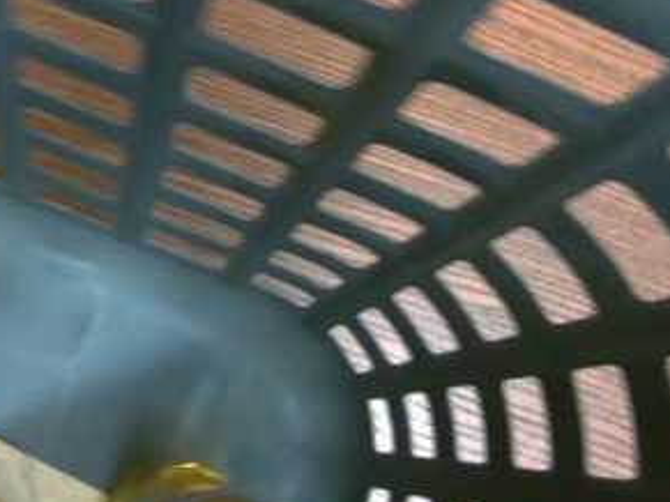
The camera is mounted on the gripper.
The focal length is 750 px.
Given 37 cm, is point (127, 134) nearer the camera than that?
Yes.

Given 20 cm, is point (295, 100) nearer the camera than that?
Yes.

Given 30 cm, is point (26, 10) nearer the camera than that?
Yes.

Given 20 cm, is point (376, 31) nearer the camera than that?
Yes.

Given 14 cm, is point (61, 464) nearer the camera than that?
No.

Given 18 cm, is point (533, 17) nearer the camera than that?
Yes.

